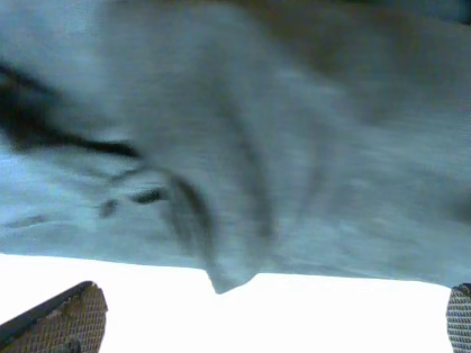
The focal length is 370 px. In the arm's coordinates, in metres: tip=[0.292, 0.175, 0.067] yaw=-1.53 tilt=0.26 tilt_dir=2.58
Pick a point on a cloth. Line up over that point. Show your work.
Cloth: pixel (242, 136)
Spot straight below the gripper: (302, 151)
Offset right in the image ≈ -0.024 m
Offset up in the image ≈ 0.009 m
Image right, in the arm's axes = (cos(yaw), sin(yaw)) = (cos(-1.53), sin(-1.53)) = (0.041, -0.999)
Image up, in the arm's axes = (-sin(yaw), cos(yaw)) = (0.999, 0.041)
Move = offset right × image right + offset up × image up = -0.024 × (0.041, -0.999) + 0.009 × (0.999, 0.041) = (0.008, 0.024) m
Target = tip + move = (0.292, 0.175) + (0.008, 0.024) = (0.300, 0.199) m
Distance to move = √(0.008² + 0.024²) = 0.025 m
Lined up before the move (within 0.02 m)? 0.025 ≥ 0.02, so no
